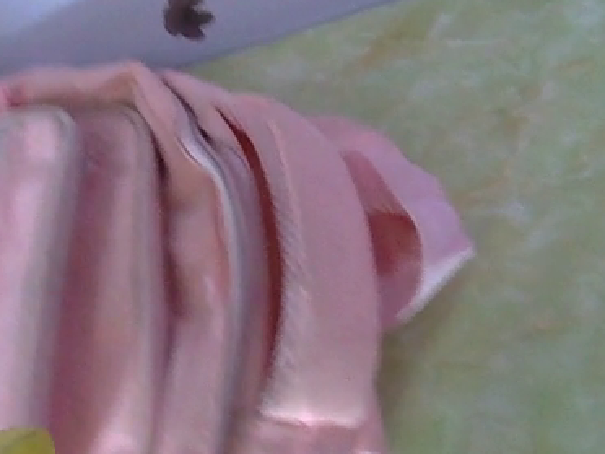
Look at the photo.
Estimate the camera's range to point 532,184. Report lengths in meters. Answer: 0.31
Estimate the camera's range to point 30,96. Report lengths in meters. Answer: 0.33
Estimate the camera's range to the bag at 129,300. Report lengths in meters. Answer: 0.22
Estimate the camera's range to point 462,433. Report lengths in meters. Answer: 0.25
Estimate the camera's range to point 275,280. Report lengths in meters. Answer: 0.21
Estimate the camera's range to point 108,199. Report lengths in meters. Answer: 0.25
